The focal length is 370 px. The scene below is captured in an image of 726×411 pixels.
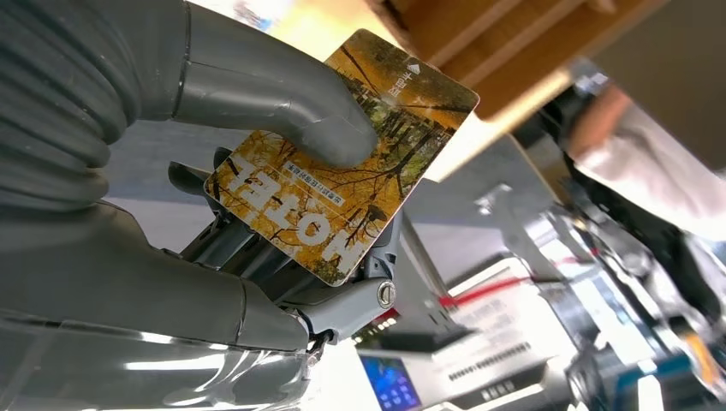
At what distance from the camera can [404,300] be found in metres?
1.40

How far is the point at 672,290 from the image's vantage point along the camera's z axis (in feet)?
4.88

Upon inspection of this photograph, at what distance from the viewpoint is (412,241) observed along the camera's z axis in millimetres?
2044

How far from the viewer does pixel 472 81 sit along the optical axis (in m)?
0.24
